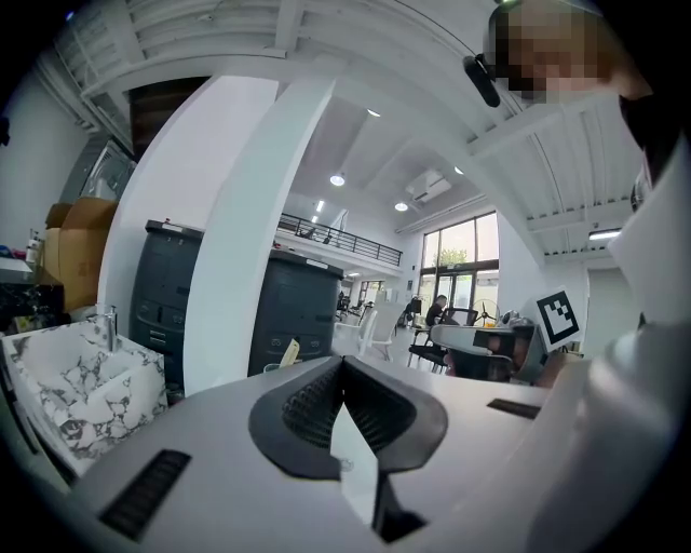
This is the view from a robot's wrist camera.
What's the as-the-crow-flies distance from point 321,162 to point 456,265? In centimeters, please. About 589.5 centimeters, straight-line.
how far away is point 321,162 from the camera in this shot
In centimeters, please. 506.1 centimeters from the camera.
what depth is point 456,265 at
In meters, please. The camera is 4.909 meters from point 456,265.
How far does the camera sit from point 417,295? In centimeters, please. Roughly 624.1 centimeters.
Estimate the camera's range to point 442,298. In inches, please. It's 111.6 inches away.
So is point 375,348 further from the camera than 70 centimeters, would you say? Yes
